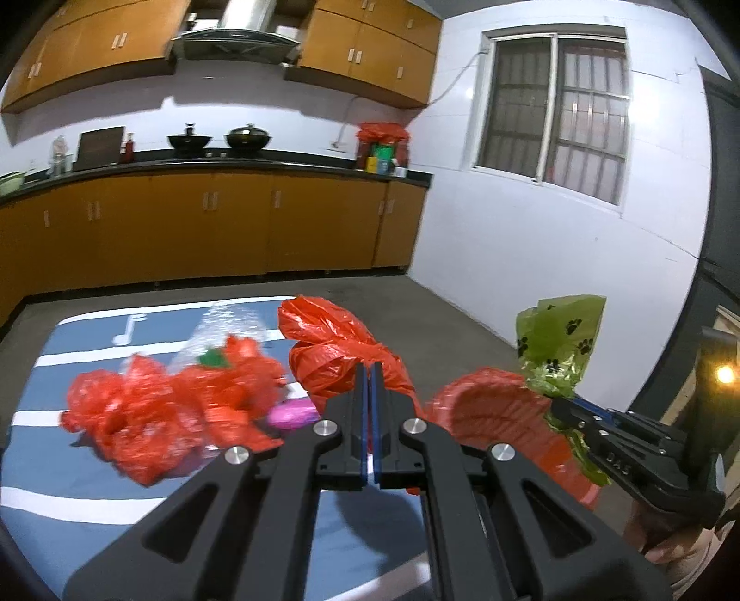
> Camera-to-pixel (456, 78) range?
1.63 metres
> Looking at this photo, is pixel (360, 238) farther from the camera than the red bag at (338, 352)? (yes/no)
yes
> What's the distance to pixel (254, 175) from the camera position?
1.44 metres
